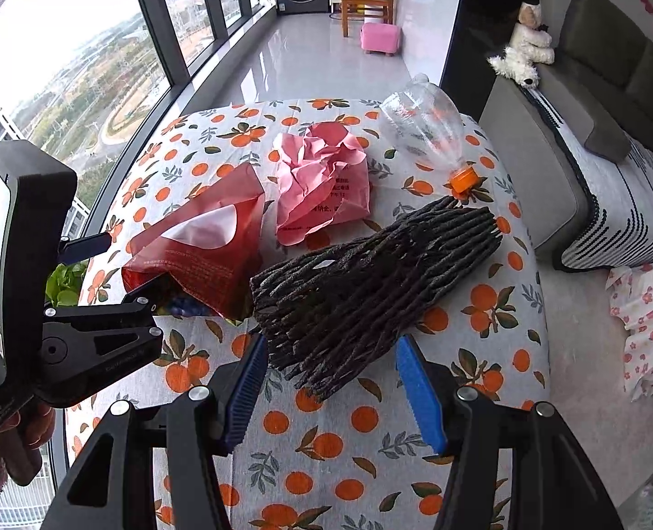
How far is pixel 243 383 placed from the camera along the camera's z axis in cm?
8.6

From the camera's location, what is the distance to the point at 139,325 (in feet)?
0.448

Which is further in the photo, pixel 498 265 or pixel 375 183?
pixel 375 183

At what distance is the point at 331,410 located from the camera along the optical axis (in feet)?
0.630

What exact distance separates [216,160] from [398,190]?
21.4cm

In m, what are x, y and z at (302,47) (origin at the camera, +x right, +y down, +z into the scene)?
(-0.211, -1.793, 1.805)

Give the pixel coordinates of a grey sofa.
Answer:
(607, 127)

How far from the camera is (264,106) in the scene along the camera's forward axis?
0.353 meters

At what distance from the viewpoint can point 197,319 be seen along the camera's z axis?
0.226 m

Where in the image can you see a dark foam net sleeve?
(370, 286)

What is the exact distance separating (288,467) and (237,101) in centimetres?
182.2

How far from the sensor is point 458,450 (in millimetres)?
61

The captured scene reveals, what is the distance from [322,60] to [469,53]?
121.8 cm

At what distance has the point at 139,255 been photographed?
0.170 m

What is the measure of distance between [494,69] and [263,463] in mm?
1404

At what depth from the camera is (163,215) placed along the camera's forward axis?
0.276 metres

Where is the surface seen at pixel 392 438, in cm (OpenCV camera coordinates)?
(5.0, 13.3, 18.2)

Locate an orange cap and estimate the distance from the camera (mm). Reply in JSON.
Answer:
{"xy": [464, 180], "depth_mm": 250}

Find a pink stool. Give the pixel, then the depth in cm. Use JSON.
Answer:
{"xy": [381, 38], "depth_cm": 153.6}

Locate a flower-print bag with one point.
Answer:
(652, 327)

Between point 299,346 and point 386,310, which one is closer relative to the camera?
point 299,346

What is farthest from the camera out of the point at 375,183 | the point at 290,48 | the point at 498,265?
the point at 290,48
